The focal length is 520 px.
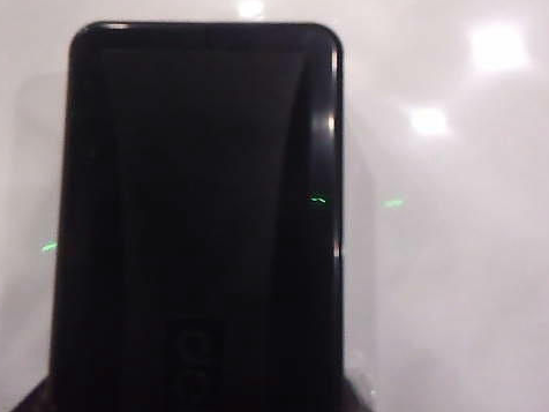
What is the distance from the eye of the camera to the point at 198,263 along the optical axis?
0.311ft

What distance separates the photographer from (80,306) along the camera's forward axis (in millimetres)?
93

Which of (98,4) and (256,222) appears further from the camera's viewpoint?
(98,4)

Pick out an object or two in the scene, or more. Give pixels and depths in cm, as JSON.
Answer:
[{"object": "eraser", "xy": [203, 240], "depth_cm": 9.5}]

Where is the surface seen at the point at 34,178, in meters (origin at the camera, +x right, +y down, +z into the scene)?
(-0.059, -0.007, 0.126)

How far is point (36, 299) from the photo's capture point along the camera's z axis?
12.3 centimetres

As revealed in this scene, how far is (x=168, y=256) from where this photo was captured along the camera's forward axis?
0.312 ft

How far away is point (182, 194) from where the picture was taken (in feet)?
0.315

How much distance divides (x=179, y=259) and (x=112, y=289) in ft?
0.043

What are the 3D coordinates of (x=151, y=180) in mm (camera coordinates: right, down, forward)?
(-23, -5, 96)

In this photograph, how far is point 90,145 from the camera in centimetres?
9.6

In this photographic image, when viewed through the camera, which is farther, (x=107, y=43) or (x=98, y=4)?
(x=98, y=4)

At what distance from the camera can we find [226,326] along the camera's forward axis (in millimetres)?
94

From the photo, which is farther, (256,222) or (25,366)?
(25,366)

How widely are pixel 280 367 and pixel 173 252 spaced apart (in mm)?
28

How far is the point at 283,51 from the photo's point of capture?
9.8cm

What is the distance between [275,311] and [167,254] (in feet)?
0.072

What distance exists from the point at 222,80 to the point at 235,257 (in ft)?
0.110
